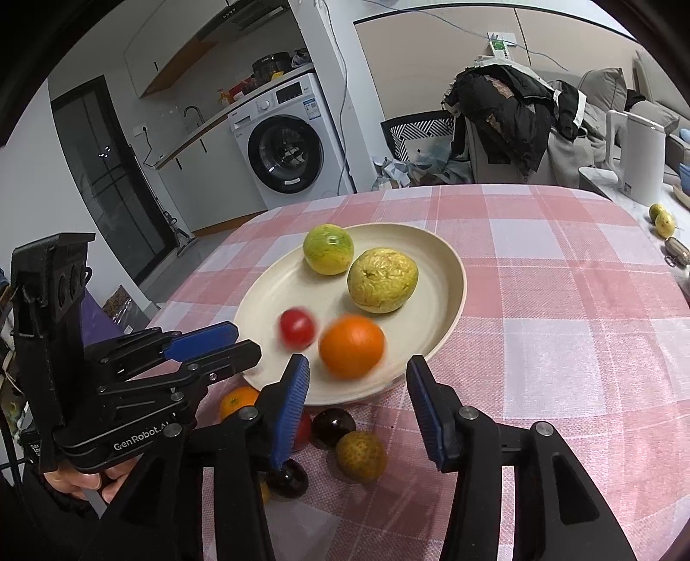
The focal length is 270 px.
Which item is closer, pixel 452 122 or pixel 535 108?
pixel 535 108

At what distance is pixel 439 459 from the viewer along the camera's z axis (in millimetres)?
59

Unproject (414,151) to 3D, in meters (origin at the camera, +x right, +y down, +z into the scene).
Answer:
(0.345, -0.889, 1.392)

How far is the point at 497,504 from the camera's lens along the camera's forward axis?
1.54 inches

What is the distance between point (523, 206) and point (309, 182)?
122.2 centimetres

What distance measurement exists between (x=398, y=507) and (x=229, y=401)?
0.358ft

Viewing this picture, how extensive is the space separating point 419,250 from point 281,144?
53.92 inches

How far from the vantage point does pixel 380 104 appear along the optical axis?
125.6 centimetres

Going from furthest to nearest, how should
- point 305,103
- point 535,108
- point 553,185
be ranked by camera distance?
1. point 305,103
2. point 553,185
3. point 535,108

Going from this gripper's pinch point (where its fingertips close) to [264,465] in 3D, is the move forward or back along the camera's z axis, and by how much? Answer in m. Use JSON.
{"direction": "back", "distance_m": 0.071}

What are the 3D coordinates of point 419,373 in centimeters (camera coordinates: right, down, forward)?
(2.4, 2.8, 9.6)

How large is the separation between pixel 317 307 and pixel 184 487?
17.4 cm

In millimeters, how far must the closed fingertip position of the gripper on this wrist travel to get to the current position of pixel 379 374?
29

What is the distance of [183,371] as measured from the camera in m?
0.115

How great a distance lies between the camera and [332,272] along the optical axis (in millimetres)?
228

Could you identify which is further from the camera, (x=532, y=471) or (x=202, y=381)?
(x=202, y=381)

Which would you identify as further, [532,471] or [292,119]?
[292,119]

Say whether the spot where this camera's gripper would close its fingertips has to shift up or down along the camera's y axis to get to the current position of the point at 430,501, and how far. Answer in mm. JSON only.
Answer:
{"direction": "down", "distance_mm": 59}

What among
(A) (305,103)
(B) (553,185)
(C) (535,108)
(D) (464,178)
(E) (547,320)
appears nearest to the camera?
(E) (547,320)

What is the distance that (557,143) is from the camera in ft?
2.043

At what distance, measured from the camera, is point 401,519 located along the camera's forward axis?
0.301 feet

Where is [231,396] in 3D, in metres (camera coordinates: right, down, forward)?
(-0.075, 0.058, 0.138)

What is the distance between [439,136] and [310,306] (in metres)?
1.504

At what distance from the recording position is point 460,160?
49.47 inches

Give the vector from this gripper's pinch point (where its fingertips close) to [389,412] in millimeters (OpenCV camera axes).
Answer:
(17, 27, 8)

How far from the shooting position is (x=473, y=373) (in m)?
0.138

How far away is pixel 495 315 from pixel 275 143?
145.2 cm
